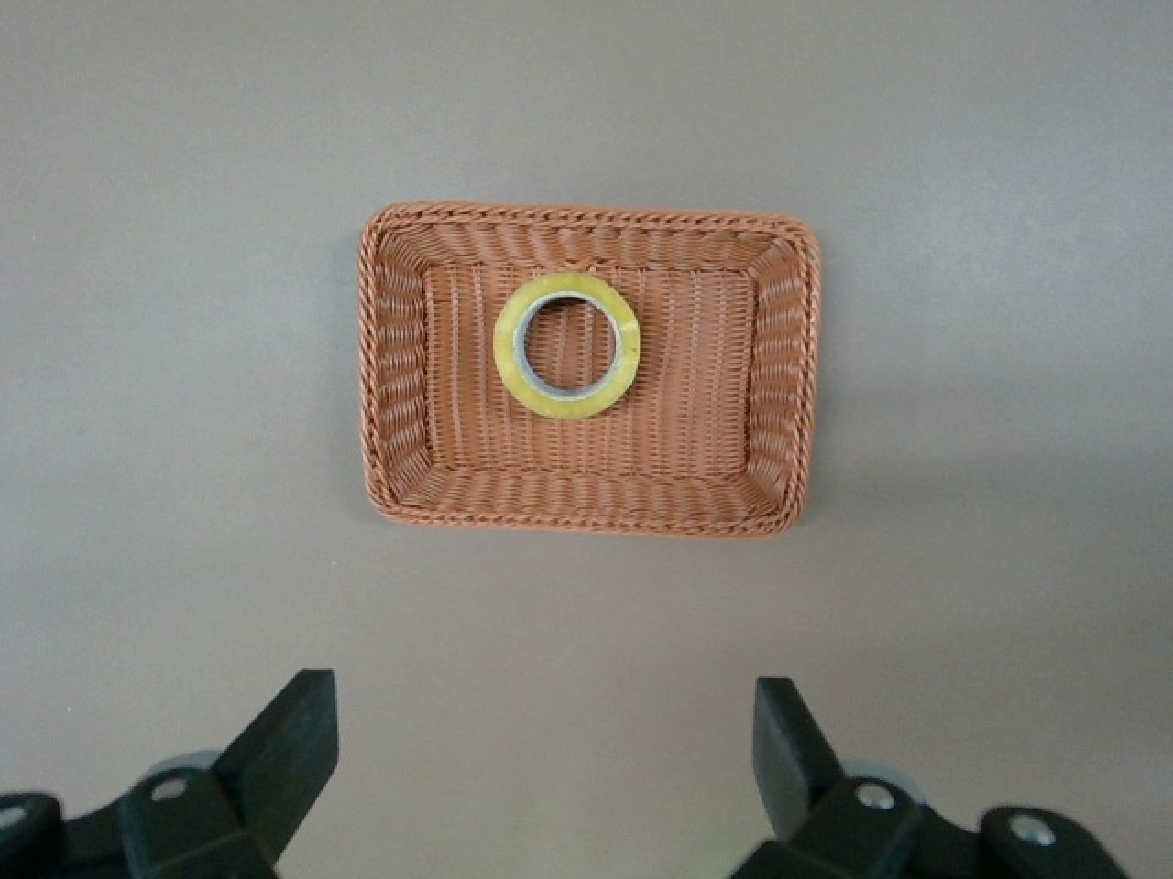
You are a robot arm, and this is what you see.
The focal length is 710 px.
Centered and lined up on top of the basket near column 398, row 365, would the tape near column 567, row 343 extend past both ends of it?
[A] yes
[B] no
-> B
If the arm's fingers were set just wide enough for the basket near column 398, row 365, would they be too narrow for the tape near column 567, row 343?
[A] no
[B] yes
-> A
